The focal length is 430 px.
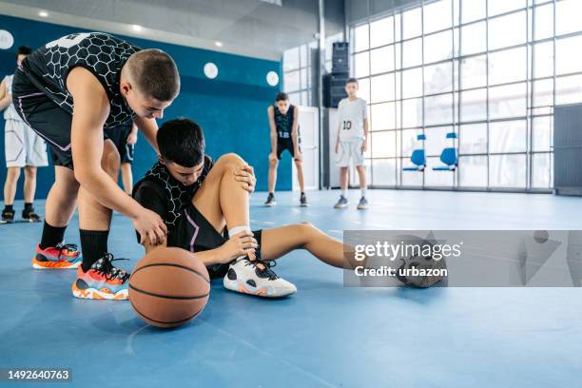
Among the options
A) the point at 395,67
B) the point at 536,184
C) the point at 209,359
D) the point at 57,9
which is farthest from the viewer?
the point at 395,67

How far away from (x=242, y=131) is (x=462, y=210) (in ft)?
18.8

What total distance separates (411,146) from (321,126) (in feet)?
7.50

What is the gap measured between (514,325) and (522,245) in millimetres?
1435

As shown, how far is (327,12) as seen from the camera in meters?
11.2

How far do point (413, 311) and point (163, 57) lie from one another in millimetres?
1101

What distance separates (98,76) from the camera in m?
1.40

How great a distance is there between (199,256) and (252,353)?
24.3 inches

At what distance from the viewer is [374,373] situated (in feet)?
3.04

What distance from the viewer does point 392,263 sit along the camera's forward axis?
1683mm

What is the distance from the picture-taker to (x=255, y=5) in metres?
9.52

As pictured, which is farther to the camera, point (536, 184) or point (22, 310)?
point (536, 184)

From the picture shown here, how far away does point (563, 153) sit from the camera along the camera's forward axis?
732cm

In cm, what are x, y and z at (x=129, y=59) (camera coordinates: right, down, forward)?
(-51, -42, 135)

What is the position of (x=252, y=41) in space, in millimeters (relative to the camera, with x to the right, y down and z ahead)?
(-842, -3338, 9406)

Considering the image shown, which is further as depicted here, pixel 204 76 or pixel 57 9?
pixel 204 76

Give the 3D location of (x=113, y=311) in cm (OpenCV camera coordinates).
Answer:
(-59, 39, 143)

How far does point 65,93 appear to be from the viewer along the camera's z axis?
166 centimetres

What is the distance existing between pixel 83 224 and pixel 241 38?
8343 millimetres

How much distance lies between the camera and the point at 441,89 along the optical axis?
9.77 m

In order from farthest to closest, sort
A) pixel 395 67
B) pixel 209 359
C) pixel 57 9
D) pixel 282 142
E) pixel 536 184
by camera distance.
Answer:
pixel 395 67, pixel 536 184, pixel 57 9, pixel 282 142, pixel 209 359

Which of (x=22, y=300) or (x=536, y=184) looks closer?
(x=22, y=300)

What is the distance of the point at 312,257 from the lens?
7.57 feet
